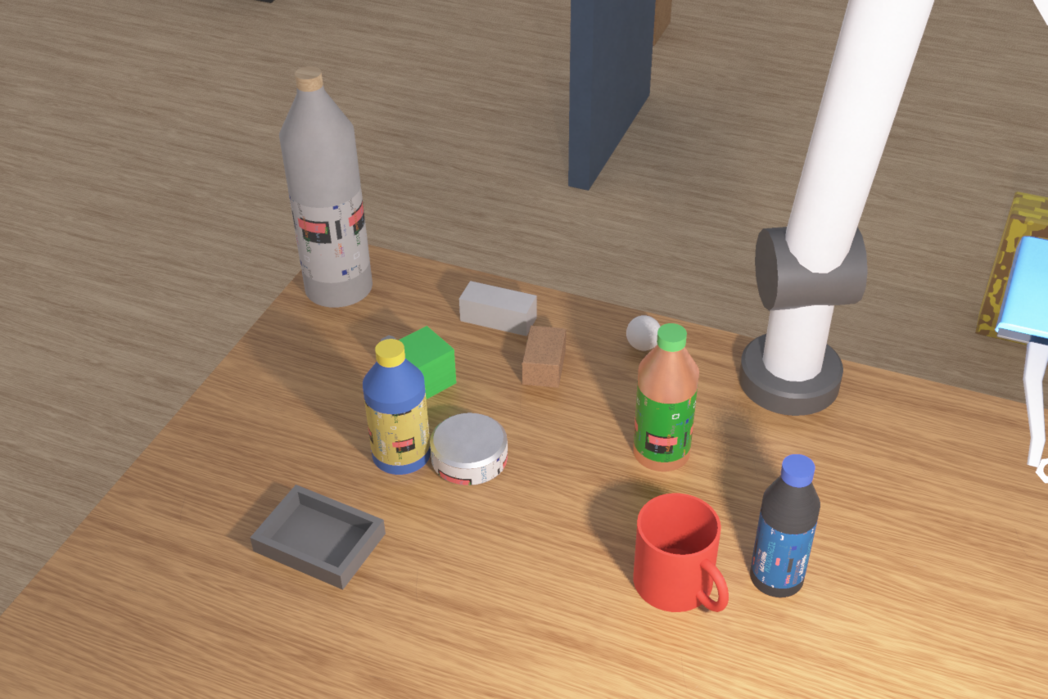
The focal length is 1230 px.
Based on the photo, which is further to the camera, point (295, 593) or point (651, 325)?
point (651, 325)

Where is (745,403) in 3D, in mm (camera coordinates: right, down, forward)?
(259, 63, 1440)

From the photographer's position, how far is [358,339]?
1533mm

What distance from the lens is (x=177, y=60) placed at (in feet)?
11.38

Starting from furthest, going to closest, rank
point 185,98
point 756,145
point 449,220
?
point 185,98, point 756,145, point 449,220

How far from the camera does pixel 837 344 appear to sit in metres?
2.54

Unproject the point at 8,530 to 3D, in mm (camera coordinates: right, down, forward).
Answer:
(-917, 323, 2195)

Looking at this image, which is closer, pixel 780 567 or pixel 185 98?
pixel 780 567

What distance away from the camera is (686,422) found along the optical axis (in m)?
1.32

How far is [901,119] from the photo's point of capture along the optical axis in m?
3.19

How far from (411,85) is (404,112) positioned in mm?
141

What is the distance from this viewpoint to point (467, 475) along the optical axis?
1.33 meters

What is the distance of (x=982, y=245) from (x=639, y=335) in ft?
5.24

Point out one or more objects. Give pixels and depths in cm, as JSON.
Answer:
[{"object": "bottle", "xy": [786, 529], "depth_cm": 116.4}]

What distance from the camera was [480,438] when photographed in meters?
1.35

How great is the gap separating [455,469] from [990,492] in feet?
1.90

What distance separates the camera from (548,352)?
1.46 m

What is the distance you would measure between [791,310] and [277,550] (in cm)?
60.6
